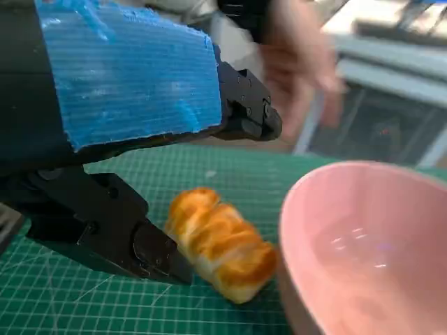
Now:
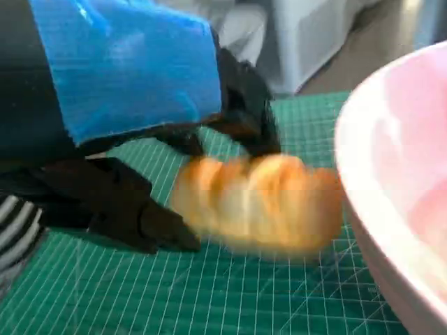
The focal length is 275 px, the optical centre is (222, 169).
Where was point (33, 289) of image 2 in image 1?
out of view
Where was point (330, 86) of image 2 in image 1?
hidden
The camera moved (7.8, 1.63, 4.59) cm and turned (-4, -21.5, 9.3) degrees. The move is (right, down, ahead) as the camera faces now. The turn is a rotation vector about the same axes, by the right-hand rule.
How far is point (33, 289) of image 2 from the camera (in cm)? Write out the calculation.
In image 1: out of view, so can't triangulate
Estimated depth ≈ 20.9 cm
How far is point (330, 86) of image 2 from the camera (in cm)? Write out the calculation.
In image 1: hidden, so can't triangulate
Estimated depth ≈ 148.5 cm
